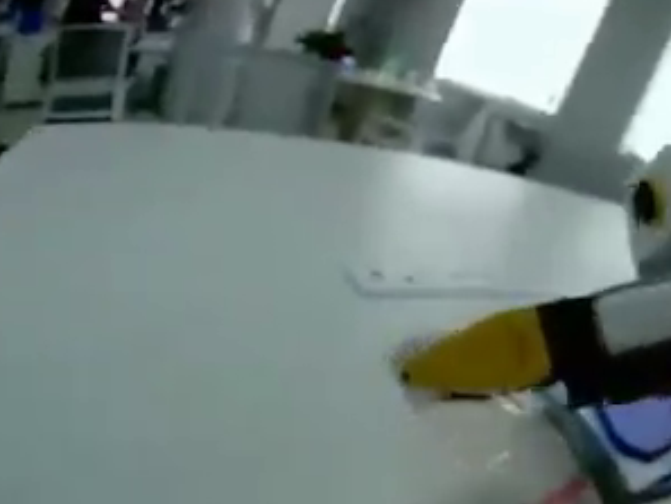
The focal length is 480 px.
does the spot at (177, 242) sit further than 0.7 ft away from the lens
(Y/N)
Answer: Y
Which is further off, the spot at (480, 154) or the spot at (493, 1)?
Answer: the spot at (493, 1)
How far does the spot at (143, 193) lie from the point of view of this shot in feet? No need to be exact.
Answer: 2 ft
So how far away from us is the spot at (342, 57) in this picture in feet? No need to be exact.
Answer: 11 ft
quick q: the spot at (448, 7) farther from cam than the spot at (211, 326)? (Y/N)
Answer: Y
